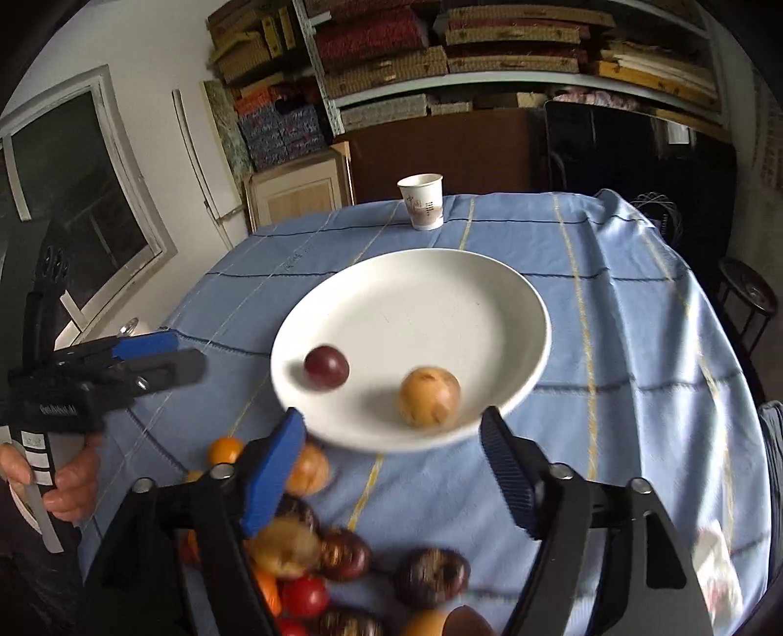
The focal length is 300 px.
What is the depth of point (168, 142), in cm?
91.9
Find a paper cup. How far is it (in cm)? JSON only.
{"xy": [422, 191], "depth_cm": 42.6}
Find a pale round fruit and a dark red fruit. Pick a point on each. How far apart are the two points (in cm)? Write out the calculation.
Pale round fruit: at (428, 400), depth ≈ 19.4 cm
Dark red fruit: at (327, 370), depth ≈ 24.2 cm
Difference in the image plane ≈ 7.8 cm
Depth difference = 24.2 - 19.4 = 4.8 cm
Distance = sqrt(difference in the image plane^2 + depth difference^2) = sqrt(7.8^2 + 4.8^2) = 9.2 cm
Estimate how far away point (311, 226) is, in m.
0.609
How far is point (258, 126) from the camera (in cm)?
124.5
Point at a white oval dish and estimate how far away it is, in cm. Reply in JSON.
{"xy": [398, 312], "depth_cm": 32.4}
